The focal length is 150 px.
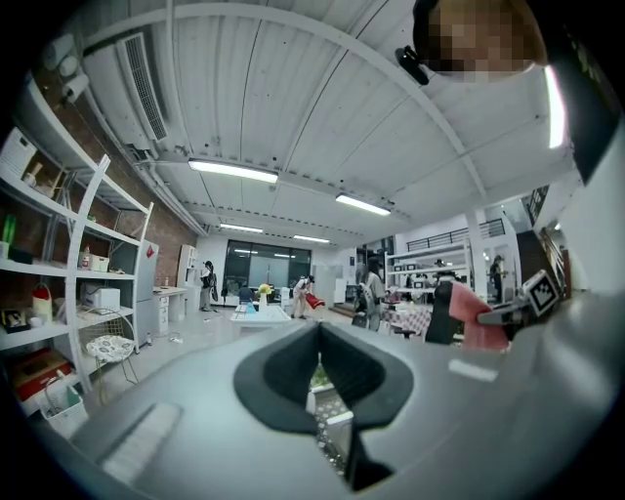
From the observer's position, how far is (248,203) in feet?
10.537

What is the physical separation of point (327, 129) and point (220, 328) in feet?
13.073

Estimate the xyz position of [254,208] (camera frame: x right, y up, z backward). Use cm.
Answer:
(-157.8, 104.8, -347.3)

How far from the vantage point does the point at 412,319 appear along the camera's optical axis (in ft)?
5.554

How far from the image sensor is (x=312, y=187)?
7.727ft

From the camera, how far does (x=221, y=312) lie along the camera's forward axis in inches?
146.77

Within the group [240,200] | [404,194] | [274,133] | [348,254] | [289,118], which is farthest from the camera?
[348,254]

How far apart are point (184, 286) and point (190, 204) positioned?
88.97 inches

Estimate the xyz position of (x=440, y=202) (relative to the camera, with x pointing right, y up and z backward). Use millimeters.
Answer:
(2807, 1073, -2663)

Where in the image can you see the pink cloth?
(473,313)

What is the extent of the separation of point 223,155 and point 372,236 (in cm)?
486.4

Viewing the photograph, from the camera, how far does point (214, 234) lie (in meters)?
4.511

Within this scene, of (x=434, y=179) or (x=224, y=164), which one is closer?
(x=224, y=164)

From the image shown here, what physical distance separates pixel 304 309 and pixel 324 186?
11.474ft

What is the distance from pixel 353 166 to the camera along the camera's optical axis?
2.048 m

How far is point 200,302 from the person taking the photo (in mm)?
3657

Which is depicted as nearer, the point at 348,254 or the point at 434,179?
the point at 434,179

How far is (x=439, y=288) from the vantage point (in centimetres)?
120.4
